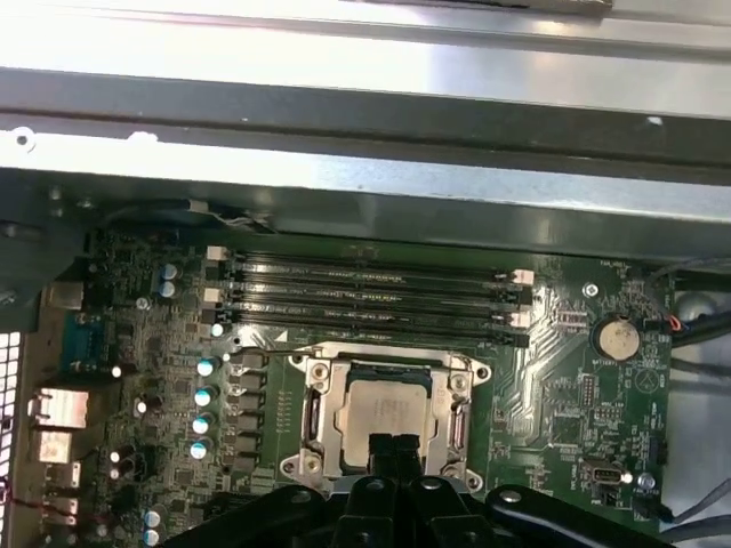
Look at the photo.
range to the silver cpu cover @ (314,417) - 22.6 cm
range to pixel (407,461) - 13.8 cm
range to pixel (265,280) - 23.0 cm
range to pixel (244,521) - 9.9 cm
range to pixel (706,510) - 23.8 cm
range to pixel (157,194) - 17.3 cm
